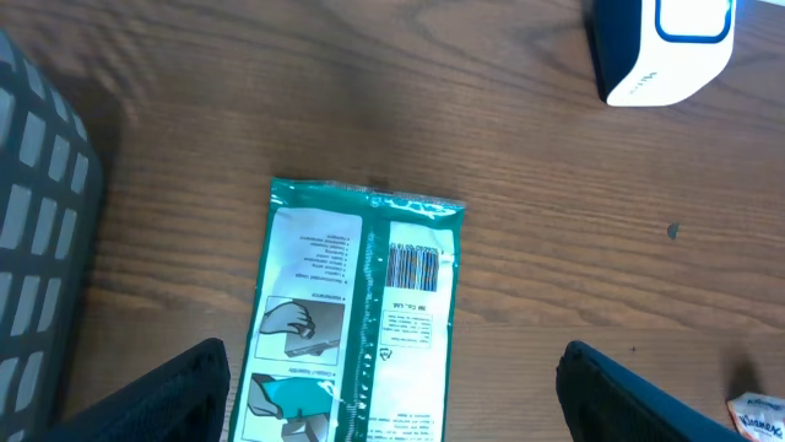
**Question:** How far is the barcode beyond where the jaws currently end, along the gripper axis?
A. 28.2 centimeters
B. 16.7 centimeters
**Answer:** B.

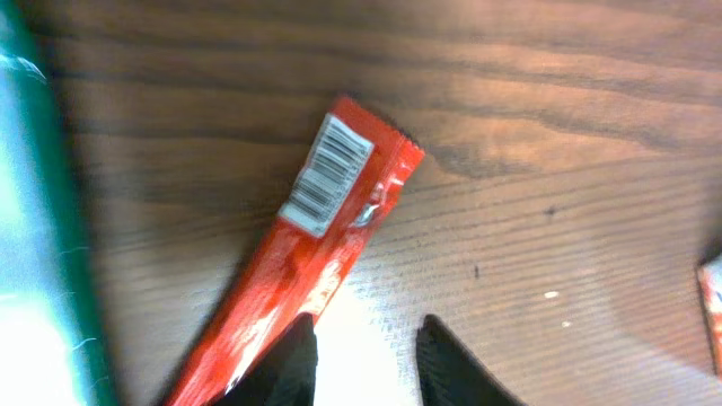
**Question:** How far is the barcode beyond where the jaws currently end, along the gripper axis?
A. 7.2 centimeters
B. 1.5 centimeters
C. 3.3 centimeters
D. 0.7 centimeters
**Answer:** C.

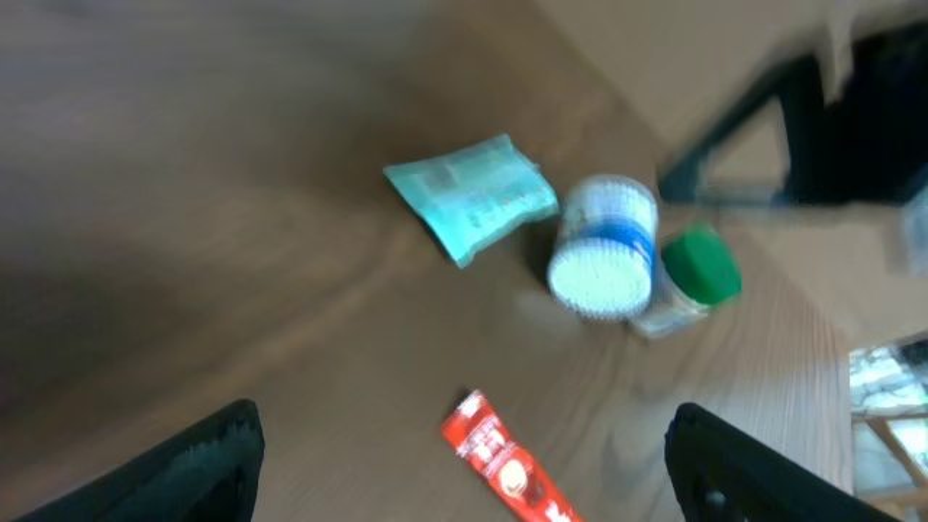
**Question:** How far is the pale green packet at 479,190 beyond where the jaws currently end, along the gripper axis?
A. 27.4 centimeters
B. 44.5 centimeters
**Answer:** A.

